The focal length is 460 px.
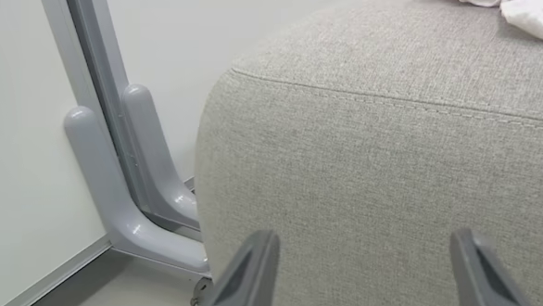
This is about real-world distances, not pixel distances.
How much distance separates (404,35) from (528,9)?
8.0 cm

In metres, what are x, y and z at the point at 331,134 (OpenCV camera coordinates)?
(0.037, -0.011, 0.282)

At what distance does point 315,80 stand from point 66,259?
42.7 cm

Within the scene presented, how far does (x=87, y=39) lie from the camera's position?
57.9cm

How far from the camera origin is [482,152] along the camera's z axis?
22.6cm

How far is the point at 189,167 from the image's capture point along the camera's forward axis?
28.82 inches

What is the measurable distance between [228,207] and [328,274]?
0.308ft

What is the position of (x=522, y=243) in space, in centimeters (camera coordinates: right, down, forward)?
(13.1, 4.6, 21.4)

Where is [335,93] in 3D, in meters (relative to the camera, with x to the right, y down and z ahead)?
(0.041, -0.037, 0.288)

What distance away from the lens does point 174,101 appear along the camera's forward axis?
689 mm

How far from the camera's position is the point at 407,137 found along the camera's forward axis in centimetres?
25.2

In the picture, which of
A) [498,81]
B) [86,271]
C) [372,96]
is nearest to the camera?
[498,81]

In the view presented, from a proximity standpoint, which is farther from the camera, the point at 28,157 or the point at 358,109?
the point at 28,157

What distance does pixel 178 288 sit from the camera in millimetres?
631

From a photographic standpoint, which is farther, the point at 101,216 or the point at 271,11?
the point at 271,11

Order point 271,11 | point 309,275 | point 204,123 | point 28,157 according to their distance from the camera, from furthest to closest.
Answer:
1. point 271,11
2. point 28,157
3. point 204,123
4. point 309,275

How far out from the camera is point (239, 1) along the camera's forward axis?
0.757 meters

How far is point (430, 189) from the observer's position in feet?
0.795

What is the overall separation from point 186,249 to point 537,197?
1.544ft

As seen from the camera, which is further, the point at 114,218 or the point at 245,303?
the point at 114,218

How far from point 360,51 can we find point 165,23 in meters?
0.410

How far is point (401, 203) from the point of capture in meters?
0.254
